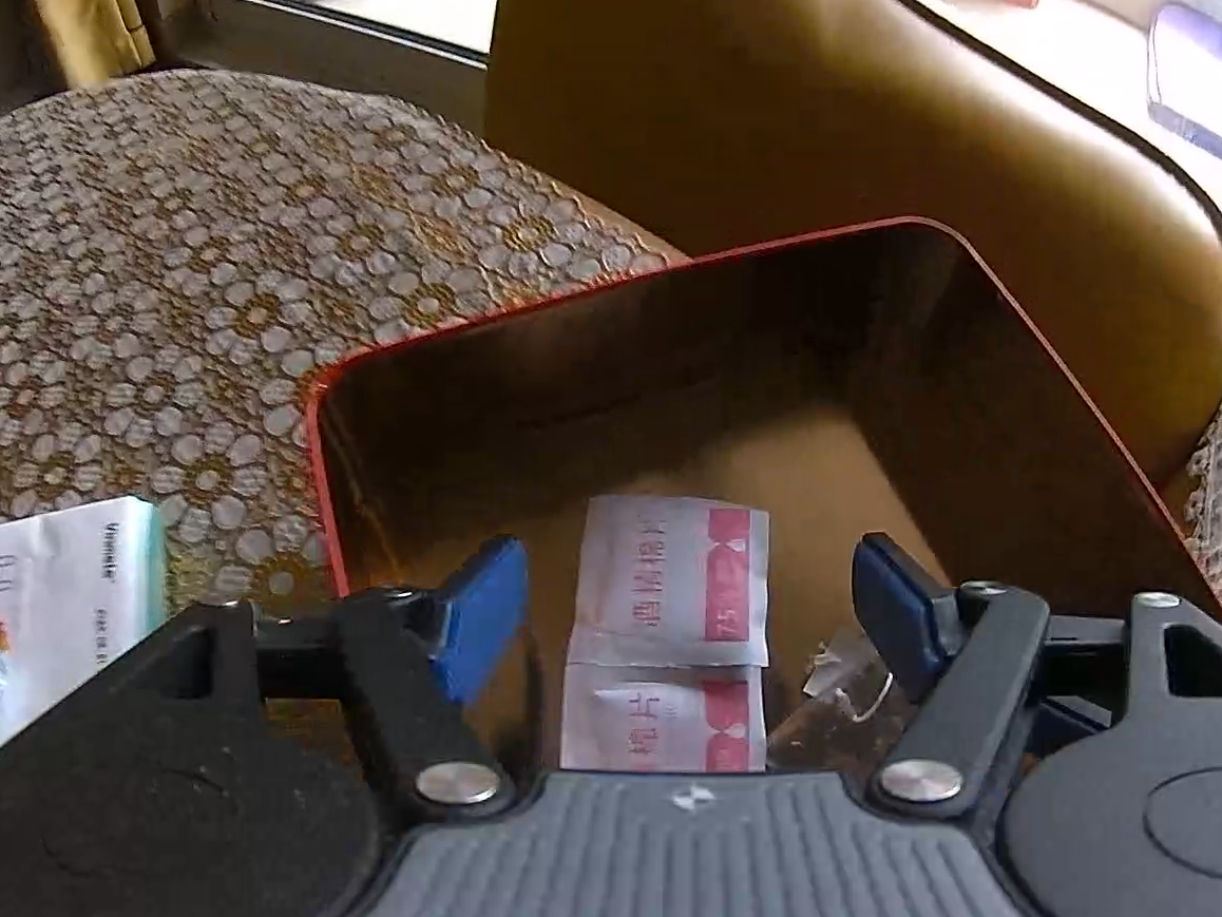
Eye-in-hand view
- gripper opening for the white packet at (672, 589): 0.046 metres
